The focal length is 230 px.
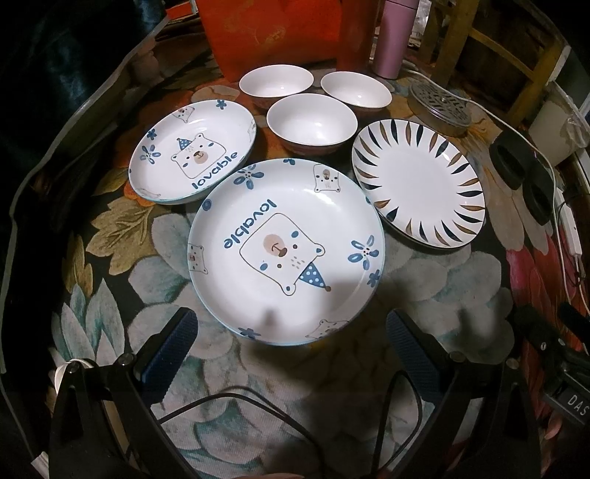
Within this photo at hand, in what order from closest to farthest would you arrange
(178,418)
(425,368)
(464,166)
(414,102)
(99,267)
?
(425,368), (178,418), (99,267), (464,166), (414,102)

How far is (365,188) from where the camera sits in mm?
242

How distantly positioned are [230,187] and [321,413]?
251 millimetres

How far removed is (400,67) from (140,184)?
1.769 ft

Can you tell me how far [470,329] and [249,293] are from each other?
0.264 m

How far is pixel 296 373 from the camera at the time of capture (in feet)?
0.637

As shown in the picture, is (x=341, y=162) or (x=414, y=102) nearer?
(x=341, y=162)

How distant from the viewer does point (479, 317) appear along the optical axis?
204mm

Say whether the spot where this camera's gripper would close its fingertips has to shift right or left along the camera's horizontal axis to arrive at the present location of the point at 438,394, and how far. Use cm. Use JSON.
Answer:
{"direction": "right", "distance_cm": 5.1}

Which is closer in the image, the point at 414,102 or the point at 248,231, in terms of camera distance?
the point at 248,231

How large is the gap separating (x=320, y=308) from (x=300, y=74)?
345 millimetres

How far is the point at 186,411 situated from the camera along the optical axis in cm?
17.5

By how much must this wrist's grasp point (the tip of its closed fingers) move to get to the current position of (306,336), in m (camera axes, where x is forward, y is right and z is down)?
(0.047, 0.010, 0.041)

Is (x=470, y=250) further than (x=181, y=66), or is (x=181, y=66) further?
(x=181, y=66)

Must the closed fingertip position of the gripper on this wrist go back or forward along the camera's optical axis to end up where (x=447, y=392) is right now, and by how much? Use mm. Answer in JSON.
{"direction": "back", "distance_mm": 83}

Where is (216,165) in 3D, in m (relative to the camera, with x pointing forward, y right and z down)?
(0.268, -0.099, -0.103)

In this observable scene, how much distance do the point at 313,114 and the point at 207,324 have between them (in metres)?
0.291

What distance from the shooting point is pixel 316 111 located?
0.271 metres

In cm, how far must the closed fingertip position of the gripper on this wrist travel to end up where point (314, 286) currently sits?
8.7

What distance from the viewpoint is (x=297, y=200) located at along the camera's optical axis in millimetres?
247

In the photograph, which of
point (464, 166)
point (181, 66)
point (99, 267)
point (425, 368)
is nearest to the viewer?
point (425, 368)

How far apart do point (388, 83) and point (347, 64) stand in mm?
102

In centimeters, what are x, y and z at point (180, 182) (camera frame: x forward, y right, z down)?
(26.0, -14.7, -8.1)

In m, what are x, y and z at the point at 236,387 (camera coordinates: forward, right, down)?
(0.188, -0.056, 0.140)

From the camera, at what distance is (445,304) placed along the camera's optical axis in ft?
0.698

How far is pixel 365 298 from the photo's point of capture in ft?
0.603

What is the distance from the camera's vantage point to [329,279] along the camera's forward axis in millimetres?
217
